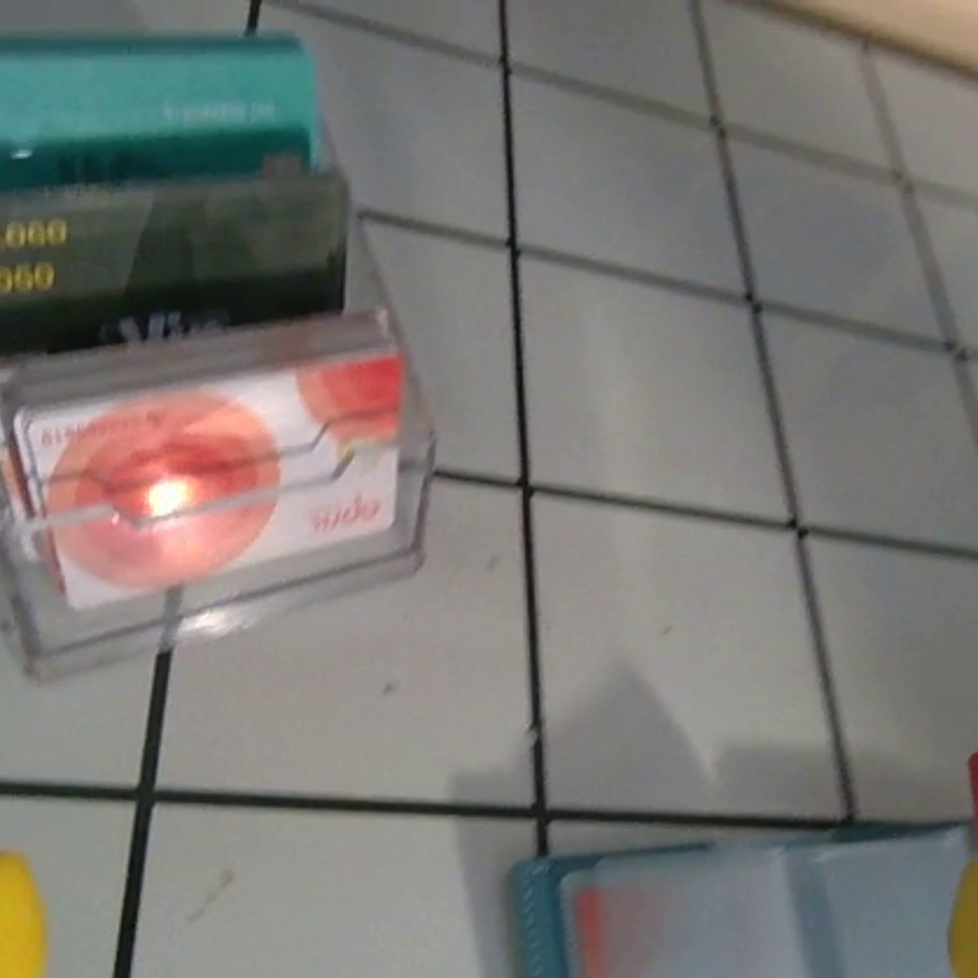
### Trimming the image from the top edge downward, which of the black card seen at (159, 269) or the teal card seen at (124, 113) stays visible longer?
The black card.

### From the camera's view, which way should the gripper move to reach the teal card seen at (124, 113): right or left?
Left.

### Would the left arm have the shorter reach to the black card seen at (159, 269), if arms stood at the photo's left and right edges?
Yes.

